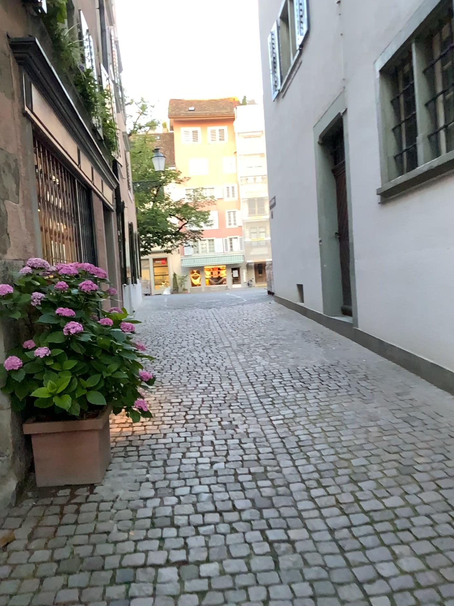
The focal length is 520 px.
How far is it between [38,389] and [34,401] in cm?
36

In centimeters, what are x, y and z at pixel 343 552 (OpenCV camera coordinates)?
(51, 109, 228)

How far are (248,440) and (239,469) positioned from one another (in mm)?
480

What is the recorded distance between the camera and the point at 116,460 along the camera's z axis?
3.38 metres

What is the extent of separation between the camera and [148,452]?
3485mm

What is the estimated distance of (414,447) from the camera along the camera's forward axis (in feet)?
10.7

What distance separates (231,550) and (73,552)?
72 cm

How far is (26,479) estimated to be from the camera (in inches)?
117

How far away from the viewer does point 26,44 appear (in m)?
3.28

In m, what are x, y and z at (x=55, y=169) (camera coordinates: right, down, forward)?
(-1.41, -1.10, 4.26)

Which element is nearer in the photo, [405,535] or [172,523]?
[405,535]

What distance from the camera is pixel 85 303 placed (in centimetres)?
313

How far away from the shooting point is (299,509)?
2.67 meters

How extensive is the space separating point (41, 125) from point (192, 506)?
283 centimetres

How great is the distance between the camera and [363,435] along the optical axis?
11.7 ft

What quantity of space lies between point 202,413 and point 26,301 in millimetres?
1982

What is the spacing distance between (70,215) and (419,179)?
10.2 ft

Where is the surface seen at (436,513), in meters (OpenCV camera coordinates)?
(1.00, 1.01, 2.51)

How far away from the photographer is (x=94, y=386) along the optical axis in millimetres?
2912
